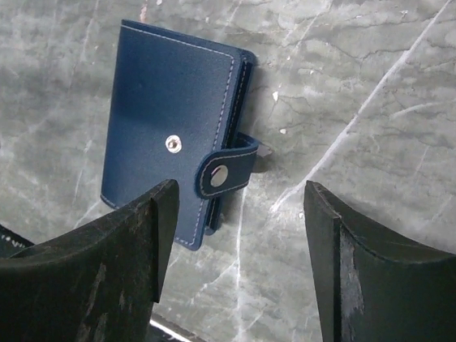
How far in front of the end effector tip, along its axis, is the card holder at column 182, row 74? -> 0.049 m.
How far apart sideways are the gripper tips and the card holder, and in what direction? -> 0.028 m to the left.
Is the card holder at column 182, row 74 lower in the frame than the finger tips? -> No.
